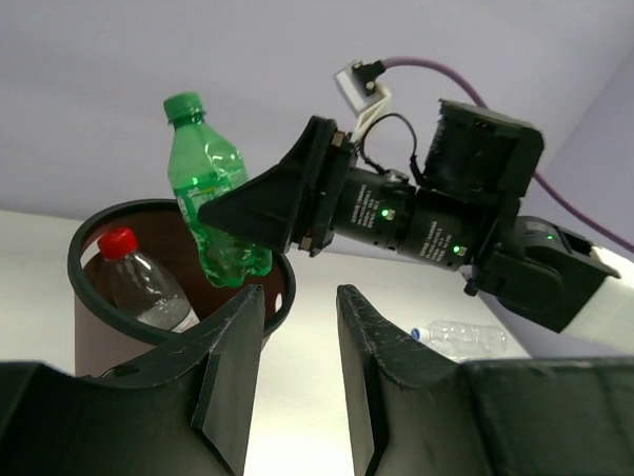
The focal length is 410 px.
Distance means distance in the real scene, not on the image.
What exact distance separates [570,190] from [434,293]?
0.384 metres

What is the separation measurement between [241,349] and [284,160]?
194 millimetres

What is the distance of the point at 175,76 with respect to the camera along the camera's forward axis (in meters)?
0.644

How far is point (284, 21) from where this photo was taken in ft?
2.117

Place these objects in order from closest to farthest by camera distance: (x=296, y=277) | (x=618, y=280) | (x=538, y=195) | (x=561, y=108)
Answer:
(x=618, y=280)
(x=296, y=277)
(x=561, y=108)
(x=538, y=195)

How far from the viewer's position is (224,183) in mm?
316

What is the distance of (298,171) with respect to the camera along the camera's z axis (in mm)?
281

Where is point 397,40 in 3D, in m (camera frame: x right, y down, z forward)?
(0.139, -0.341, 0.716)

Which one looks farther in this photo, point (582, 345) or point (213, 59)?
point (582, 345)

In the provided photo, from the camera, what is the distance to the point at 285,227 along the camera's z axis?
28.9 centimetres

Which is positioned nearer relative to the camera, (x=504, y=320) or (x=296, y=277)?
(x=296, y=277)

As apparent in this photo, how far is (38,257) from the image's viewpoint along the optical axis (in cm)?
61.4

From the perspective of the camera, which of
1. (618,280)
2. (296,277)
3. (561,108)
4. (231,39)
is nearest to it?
(618,280)

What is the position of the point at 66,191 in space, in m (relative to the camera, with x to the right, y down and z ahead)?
(-0.426, -0.080, 0.695)

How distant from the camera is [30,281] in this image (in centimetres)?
57.2

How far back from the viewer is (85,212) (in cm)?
72.7

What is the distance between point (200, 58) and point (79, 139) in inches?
9.20

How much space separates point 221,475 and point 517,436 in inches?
2.98

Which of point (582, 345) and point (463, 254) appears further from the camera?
point (582, 345)

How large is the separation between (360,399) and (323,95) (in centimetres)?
71.3

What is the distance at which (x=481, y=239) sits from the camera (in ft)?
0.914

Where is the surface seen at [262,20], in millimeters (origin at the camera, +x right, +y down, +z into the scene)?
(-83, -334, 635)

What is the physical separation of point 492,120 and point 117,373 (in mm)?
242
